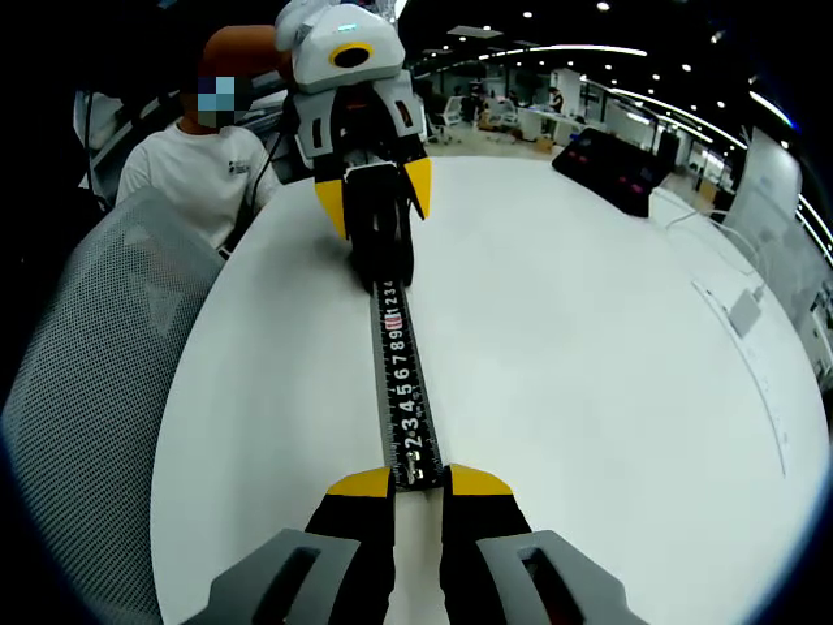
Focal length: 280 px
- The black tape measure @ (414, 461): how wide? Use a full sentence.
- The black tape measure @ (414, 461) measures 2.5 centimeters across.
- Depth reading at the black tape measure @ (414, 461)? Use a full sentence.
- The distance from the camera to the black tape measure @ (414, 461) is 11.7 centimeters.
